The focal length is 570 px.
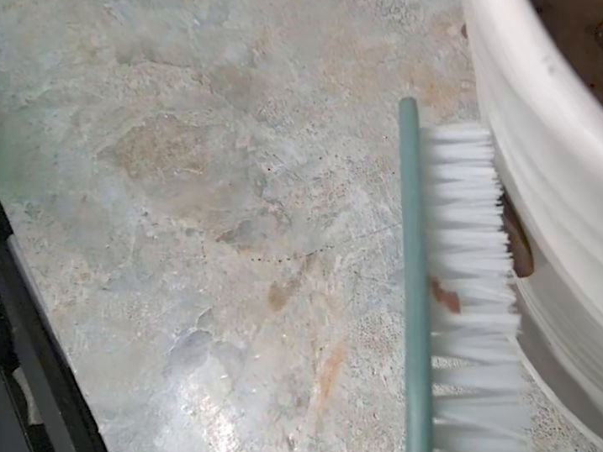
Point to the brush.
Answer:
(471, 291)

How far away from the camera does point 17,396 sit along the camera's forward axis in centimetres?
29.1

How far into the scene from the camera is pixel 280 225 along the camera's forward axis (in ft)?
0.881

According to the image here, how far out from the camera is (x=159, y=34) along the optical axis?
0.315 m

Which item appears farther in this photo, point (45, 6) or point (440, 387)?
point (45, 6)

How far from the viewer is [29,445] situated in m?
0.283

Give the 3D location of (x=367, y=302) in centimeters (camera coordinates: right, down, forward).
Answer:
(3.1, 3.1, 24.7)

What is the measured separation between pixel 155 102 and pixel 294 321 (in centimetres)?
13.1

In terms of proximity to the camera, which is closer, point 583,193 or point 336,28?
point 583,193

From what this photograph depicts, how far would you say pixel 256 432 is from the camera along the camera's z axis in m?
0.252

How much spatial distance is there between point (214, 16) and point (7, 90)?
0.396ft

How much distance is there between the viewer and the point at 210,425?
10.21 inches

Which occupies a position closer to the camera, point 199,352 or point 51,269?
point 199,352

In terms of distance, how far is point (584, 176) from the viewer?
0.235 ft

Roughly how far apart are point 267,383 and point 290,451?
0.029 m

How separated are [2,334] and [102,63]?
0.135 m

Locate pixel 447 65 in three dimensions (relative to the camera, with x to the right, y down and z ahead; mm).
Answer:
(70, -70, 257)

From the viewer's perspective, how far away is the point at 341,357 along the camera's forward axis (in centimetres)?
24.5
